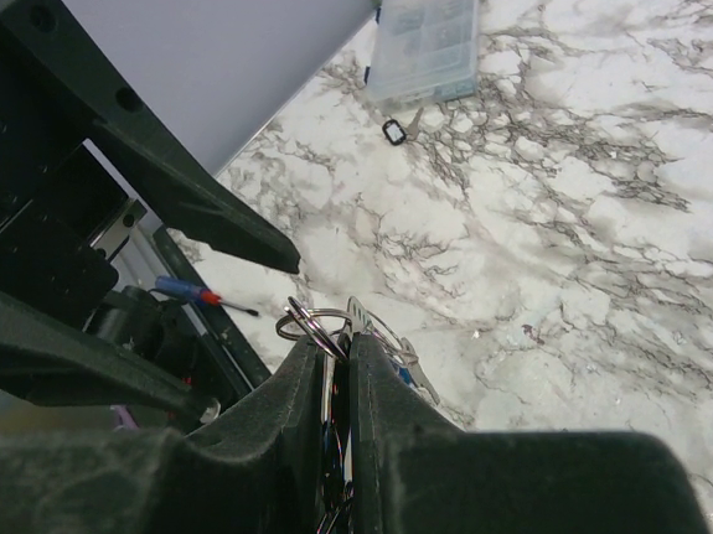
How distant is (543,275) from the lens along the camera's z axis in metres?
0.444

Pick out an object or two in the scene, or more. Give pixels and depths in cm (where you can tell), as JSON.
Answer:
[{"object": "screwdriver", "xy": [191, 290], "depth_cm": 62.9}, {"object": "keyring", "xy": [310, 322]}]

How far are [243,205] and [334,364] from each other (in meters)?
0.078

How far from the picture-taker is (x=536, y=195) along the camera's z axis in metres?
0.487

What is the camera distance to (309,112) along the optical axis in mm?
720

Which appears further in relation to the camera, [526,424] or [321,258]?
[321,258]

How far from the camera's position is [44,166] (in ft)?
0.575

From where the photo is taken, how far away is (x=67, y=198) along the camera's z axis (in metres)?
0.191

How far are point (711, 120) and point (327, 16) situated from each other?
572 millimetres

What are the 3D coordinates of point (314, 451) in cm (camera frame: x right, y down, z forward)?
(-0.8, 3.7, 9.6)

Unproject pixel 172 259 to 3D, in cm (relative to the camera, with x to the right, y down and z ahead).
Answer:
(-26.5, -1.0, 70.4)

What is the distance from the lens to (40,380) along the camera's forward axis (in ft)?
0.572

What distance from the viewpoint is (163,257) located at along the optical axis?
718 millimetres

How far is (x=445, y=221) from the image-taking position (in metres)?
0.522

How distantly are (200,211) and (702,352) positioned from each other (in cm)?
37.7

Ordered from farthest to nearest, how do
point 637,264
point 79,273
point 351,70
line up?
point 351,70 → point 637,264 → point 79,273

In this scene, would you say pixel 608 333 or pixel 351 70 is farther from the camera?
pixel 351 70

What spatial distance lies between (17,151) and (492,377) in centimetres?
37.2
